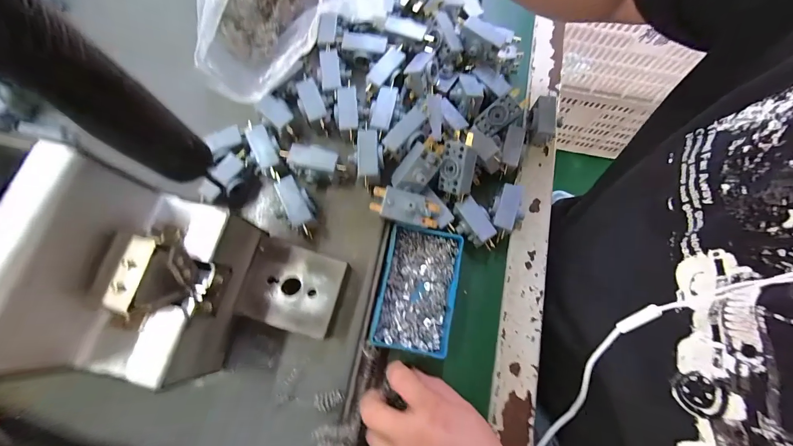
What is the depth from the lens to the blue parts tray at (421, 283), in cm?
32.4
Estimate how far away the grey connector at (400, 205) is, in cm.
31.2
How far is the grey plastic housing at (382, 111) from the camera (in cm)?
33.1
